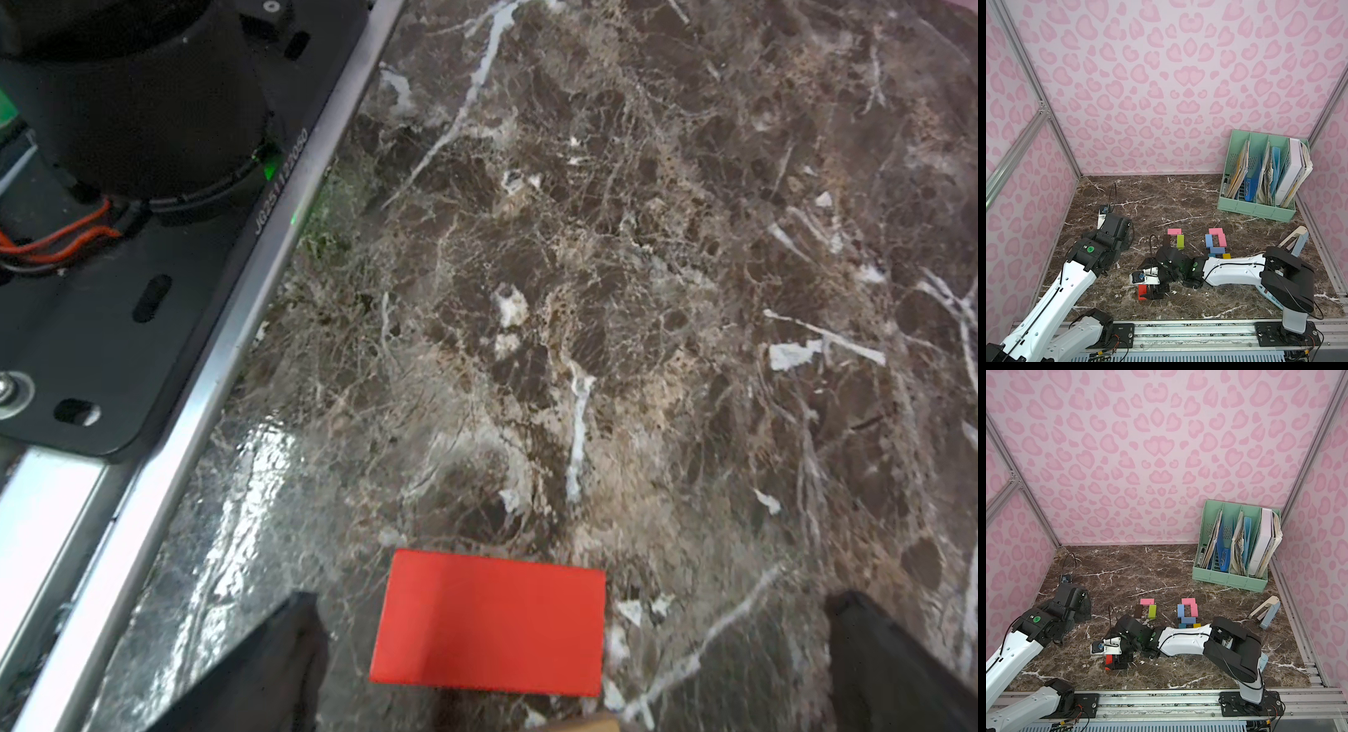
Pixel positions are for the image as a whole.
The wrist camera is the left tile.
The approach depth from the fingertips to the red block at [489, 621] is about 3.7 centimetres.
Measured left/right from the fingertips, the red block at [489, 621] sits 2.4 centimetres to the left.
